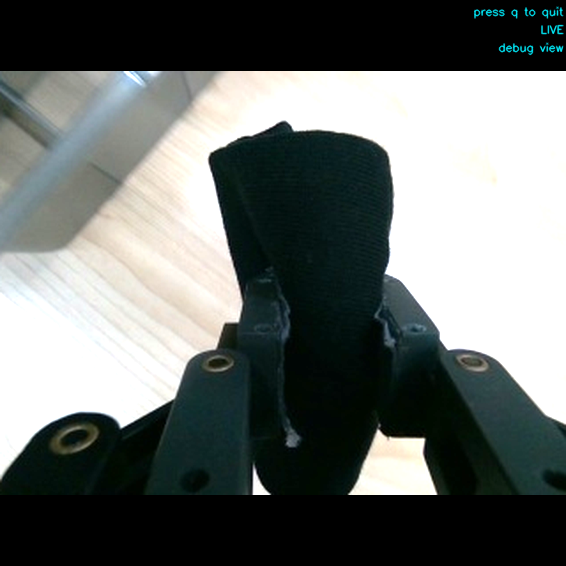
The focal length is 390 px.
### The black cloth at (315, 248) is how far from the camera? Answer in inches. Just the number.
3.3

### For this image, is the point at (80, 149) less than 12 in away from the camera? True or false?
True.

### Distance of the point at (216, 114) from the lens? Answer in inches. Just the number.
8.5

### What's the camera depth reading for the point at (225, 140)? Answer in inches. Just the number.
8.5

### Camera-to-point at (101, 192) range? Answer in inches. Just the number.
7.7

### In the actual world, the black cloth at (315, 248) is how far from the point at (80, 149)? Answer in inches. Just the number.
4.1

